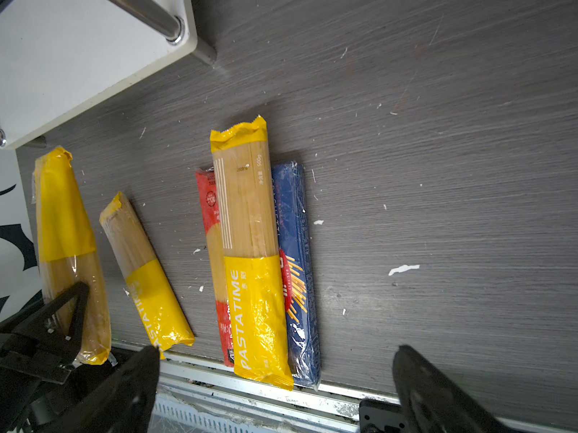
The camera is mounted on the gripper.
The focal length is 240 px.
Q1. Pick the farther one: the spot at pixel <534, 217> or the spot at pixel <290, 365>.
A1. The spot at pixel <290, 365>

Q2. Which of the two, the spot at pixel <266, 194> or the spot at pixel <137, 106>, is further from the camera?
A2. The spot at pixel <137, 106>

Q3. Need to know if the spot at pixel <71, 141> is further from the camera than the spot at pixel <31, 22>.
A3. Yes

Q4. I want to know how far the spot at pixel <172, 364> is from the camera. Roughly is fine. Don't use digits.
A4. Four hundred sixty-three millimetres

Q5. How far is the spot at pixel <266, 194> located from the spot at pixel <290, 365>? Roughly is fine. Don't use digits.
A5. Two hundred fourteen millimetres

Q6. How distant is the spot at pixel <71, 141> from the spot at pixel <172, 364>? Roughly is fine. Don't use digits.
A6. Four hundred eighty-five millimetres

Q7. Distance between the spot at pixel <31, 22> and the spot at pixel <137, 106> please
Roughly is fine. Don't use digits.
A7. Two hundred eleven millimetres

